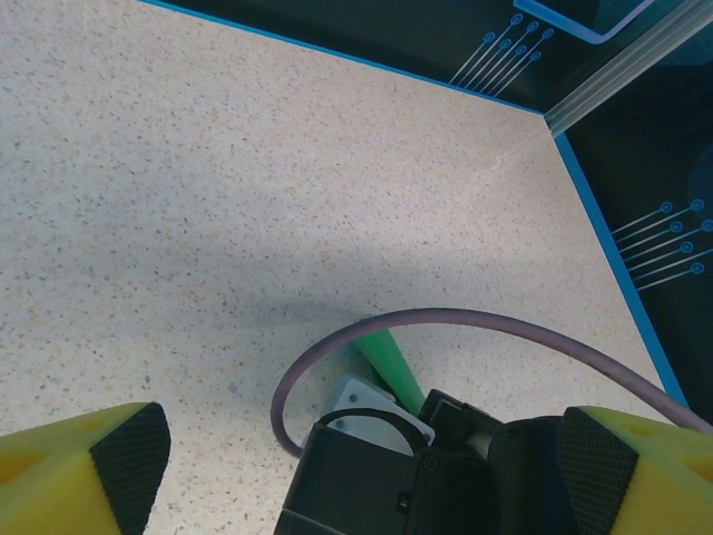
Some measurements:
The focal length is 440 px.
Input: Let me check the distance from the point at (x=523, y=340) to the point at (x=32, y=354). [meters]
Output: About 0.498 meters.
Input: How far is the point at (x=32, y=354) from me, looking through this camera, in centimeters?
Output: About 29.4 centimeters.
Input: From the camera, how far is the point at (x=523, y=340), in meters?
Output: About 0.542 meters.
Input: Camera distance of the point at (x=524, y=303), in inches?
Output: About 22.5 inches.
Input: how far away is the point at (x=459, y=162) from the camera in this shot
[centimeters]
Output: About 63.1 centimeters.
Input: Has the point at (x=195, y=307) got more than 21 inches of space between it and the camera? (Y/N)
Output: N.
